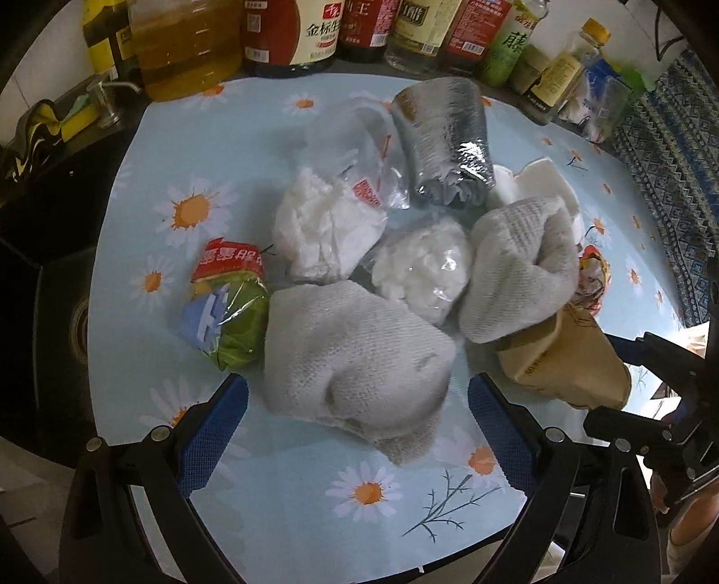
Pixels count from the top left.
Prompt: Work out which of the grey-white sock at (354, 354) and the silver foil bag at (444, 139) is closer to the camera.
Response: The grey-white sock sits closer.

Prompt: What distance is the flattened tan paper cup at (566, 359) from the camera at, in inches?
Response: The camera is 5 inches from the flattened tan paper cup at (566, 359).

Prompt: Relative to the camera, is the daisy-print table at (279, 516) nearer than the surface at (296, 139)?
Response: yes

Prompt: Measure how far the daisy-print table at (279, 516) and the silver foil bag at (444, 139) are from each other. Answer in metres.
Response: I'd say 0.24 metres.

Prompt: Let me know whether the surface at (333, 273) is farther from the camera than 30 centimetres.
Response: no

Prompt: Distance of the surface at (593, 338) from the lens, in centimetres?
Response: That's 12 centimetres.

